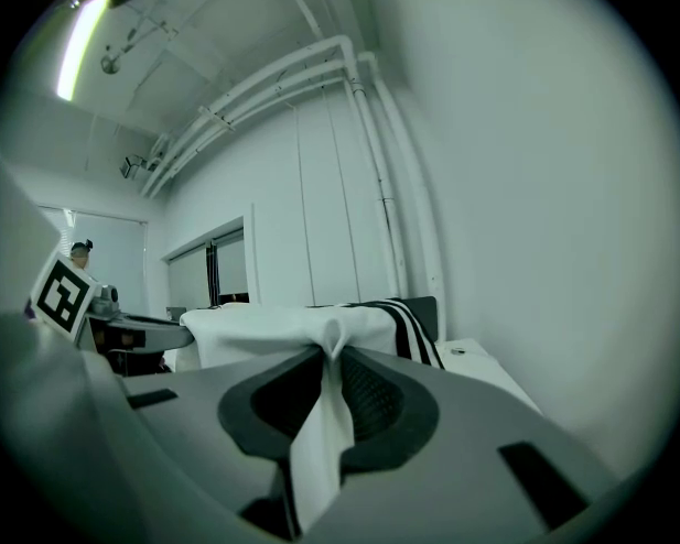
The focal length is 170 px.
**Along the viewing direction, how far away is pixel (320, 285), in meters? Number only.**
1.063

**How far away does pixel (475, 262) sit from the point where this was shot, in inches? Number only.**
30.8

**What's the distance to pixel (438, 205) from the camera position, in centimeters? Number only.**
84.9

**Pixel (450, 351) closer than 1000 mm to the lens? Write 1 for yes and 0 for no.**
1

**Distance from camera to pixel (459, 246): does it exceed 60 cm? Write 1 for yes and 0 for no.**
1

